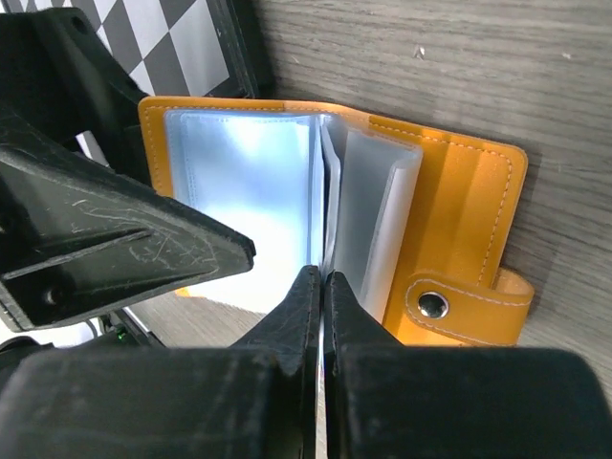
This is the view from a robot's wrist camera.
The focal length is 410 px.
The camera is separated from pixel (375, 227) by 14.2cm.
The camera is separated from pixel (17, 36) by 16.5cm.
The camera is separated from pixel (509, 190) by 12.2cm.
The camera is separated from pixel (412, 184) by 13.5cm.
